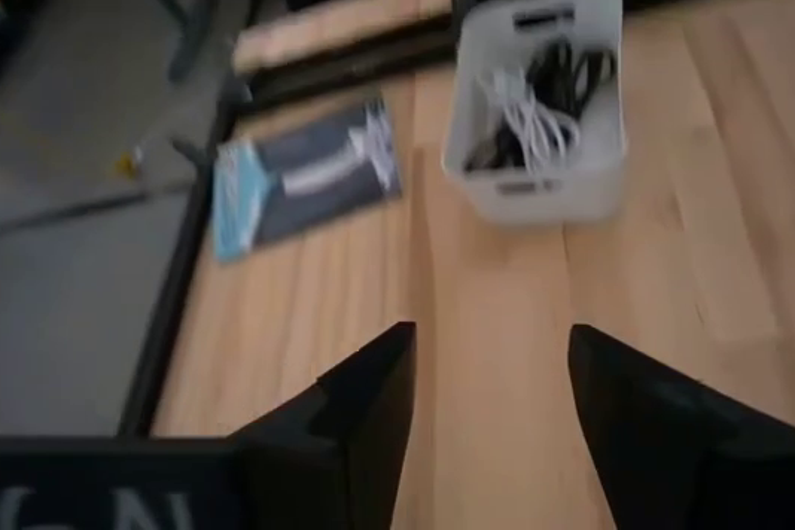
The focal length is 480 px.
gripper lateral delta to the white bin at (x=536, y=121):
0.05 m to the right
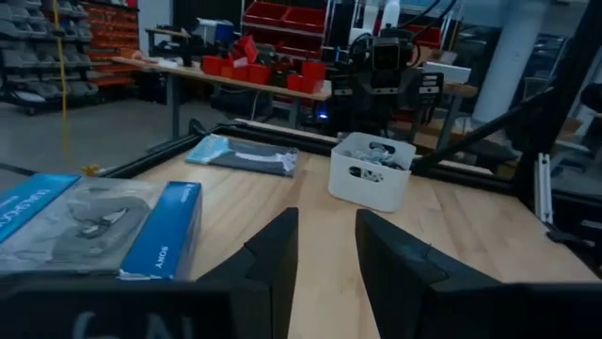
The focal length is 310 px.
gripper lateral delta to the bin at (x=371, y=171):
0.10 m to the right
